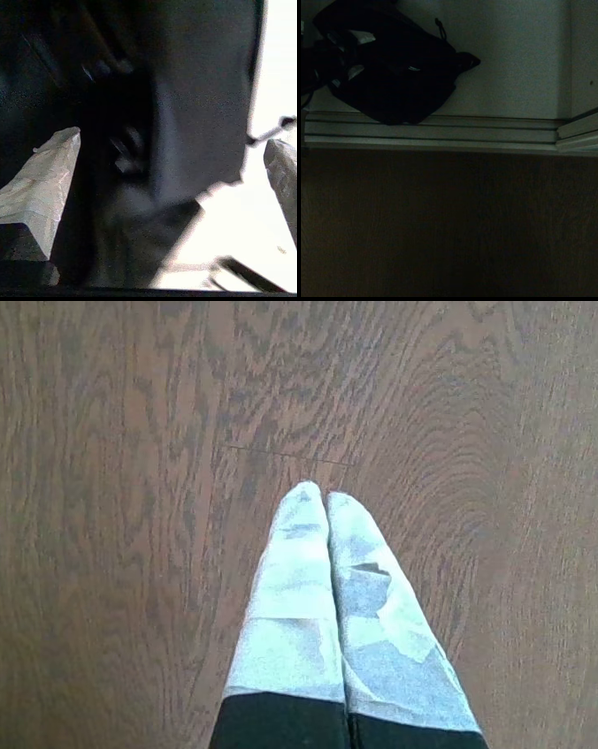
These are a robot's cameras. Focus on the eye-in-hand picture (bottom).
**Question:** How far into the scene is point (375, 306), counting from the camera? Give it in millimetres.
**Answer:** ~520 millimetres

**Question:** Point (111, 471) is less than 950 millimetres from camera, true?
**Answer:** yes

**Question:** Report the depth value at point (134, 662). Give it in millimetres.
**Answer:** ~550 millimetres

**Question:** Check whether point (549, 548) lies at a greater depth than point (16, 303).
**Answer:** yes

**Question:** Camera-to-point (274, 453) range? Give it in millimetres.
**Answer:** ~534 millimetres

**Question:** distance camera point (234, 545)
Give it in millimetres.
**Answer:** ~544 millimetres

